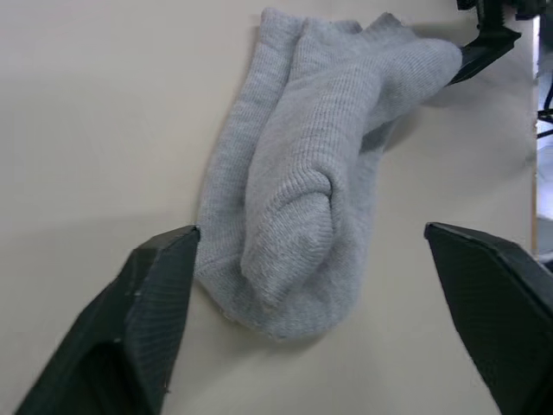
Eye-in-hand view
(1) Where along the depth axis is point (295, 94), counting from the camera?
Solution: 15.7 cm
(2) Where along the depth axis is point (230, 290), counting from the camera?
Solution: 11.6 cm
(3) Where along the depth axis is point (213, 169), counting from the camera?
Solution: 13.8 cm
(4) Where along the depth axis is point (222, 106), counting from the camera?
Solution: 15.6 cm
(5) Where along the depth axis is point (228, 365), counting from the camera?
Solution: 11.5 cm
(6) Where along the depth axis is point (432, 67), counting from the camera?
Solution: 17.1 cm
